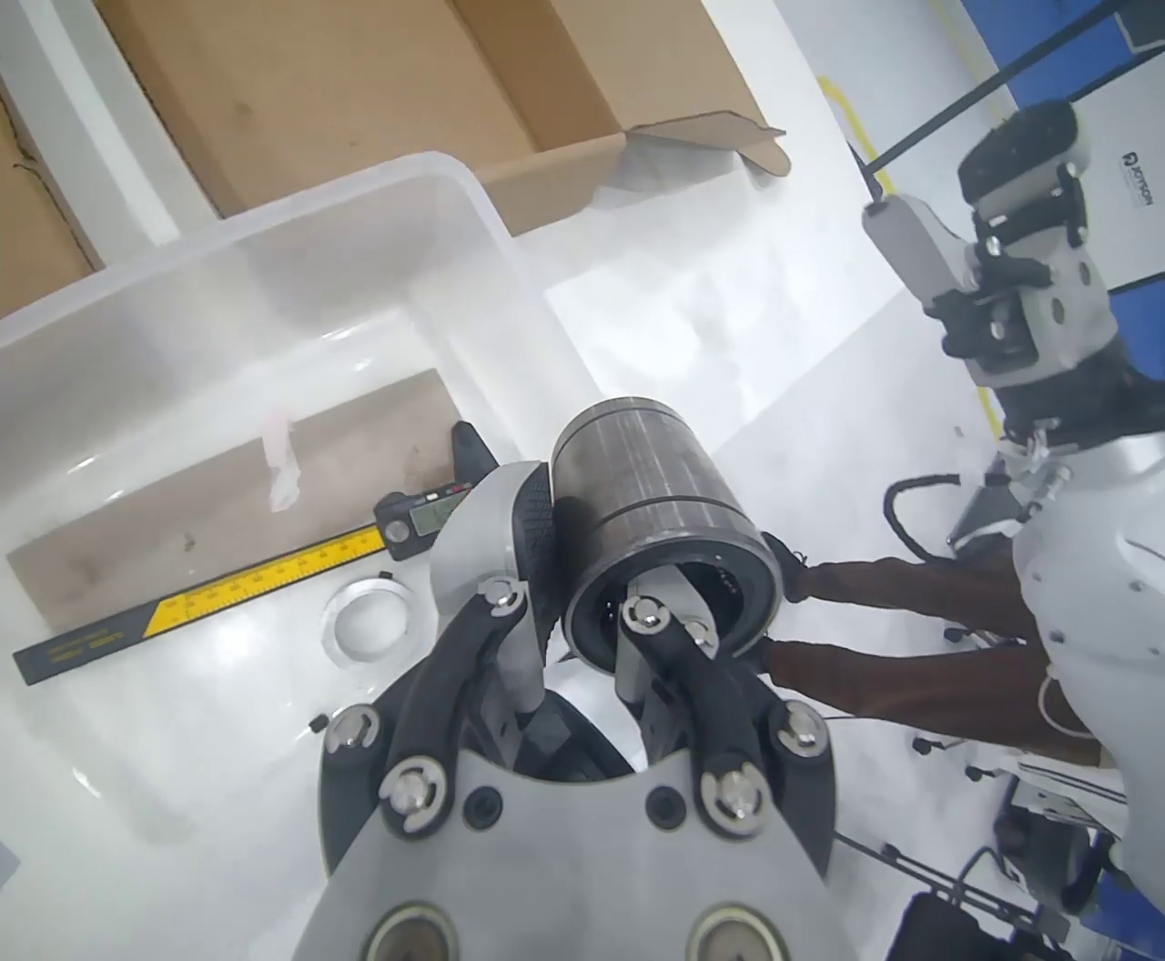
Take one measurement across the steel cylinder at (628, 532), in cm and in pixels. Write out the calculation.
True size ≈ 4.9 cm
Opposite edges: (556, 542), (748, 518)
Size in pixels = √((748 − 556)² + (542 − 518)²) = 193 px
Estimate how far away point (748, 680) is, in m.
0.081
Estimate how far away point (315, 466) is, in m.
0.225
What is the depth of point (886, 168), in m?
1.867
